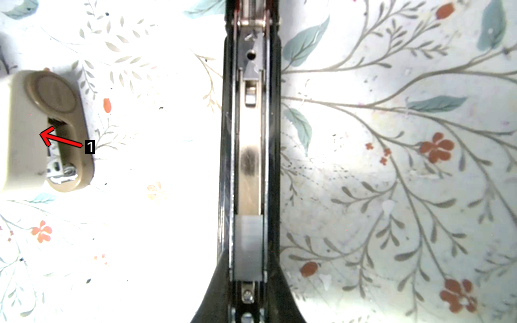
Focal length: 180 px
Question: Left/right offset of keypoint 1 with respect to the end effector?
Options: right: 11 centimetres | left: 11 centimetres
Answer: left: 11 centimetres

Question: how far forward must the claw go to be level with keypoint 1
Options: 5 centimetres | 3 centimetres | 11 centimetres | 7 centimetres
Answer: 3 centimetres

